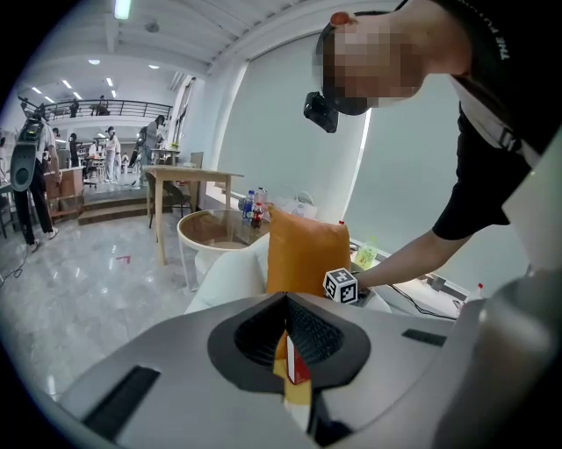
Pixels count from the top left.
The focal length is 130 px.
- bottles pixel: (256, 210)
- distant one of the spot at (311, 166), the spot at (323, 243): the spot at (311, 166)
